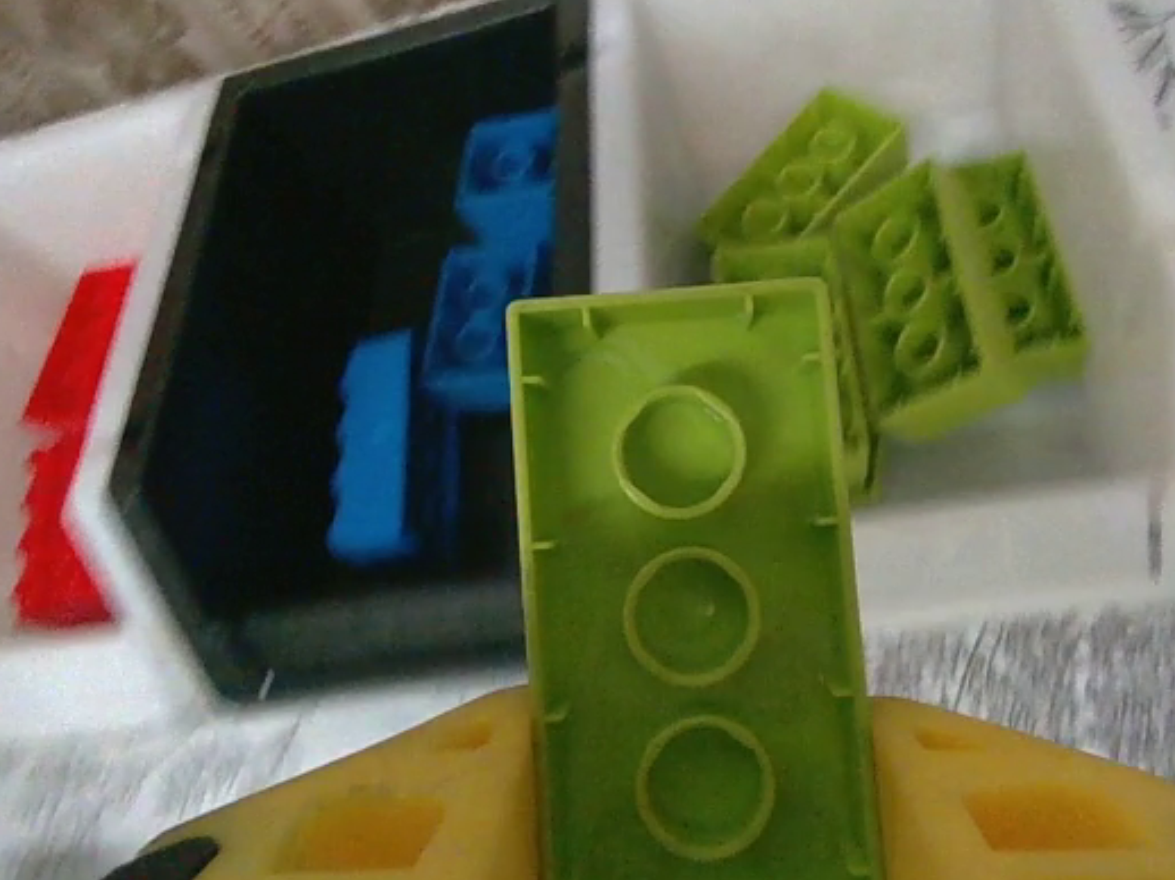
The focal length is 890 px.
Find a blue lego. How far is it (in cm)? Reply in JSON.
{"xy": [506, 164], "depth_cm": 27.3}
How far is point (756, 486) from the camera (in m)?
0.087
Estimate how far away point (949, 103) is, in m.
0.280
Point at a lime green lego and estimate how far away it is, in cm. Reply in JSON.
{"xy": [708, 806], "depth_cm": 8.2}
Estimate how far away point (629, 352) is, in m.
0.089
